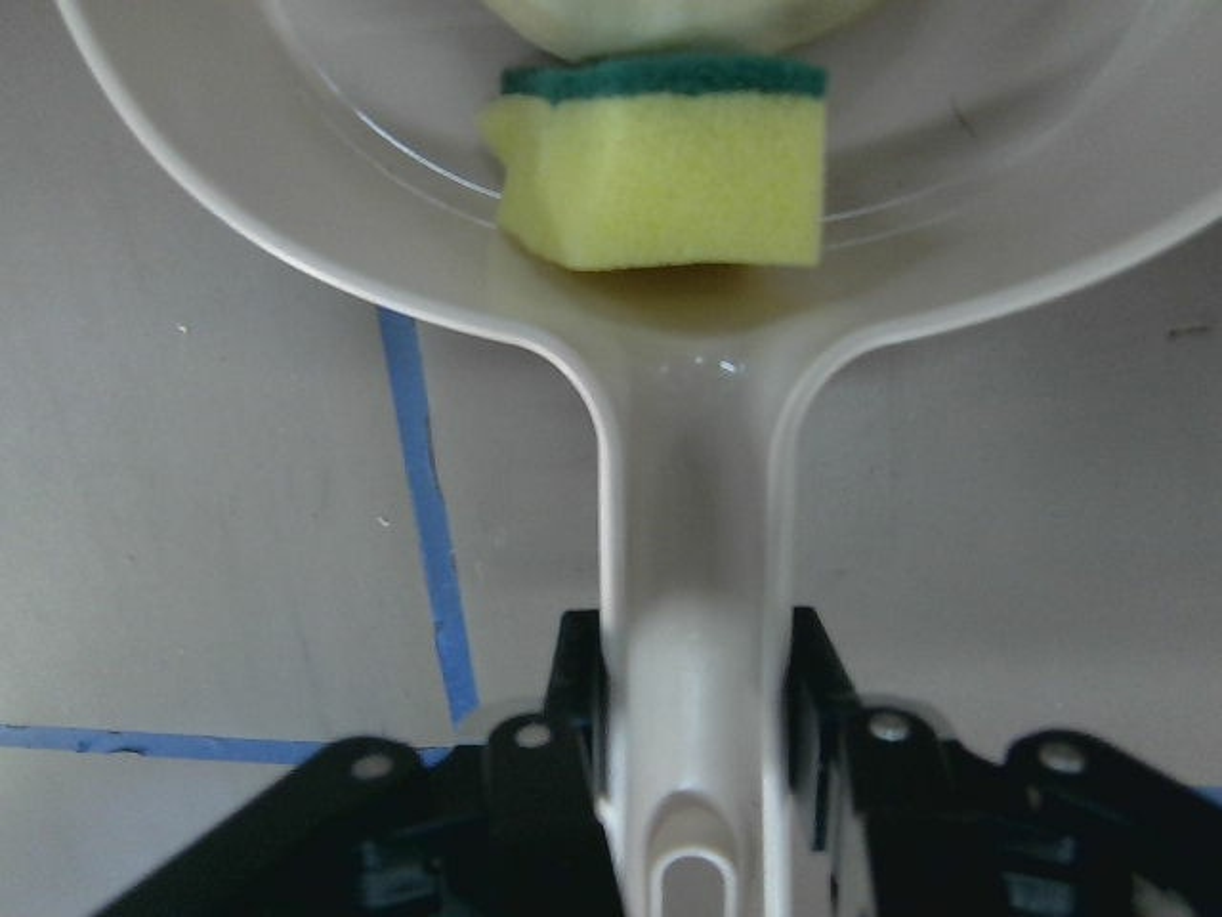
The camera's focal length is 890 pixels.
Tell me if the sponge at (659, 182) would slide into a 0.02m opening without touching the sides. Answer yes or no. no
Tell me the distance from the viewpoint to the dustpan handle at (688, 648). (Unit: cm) 15.1cm
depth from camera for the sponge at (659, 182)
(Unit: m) 0.154m
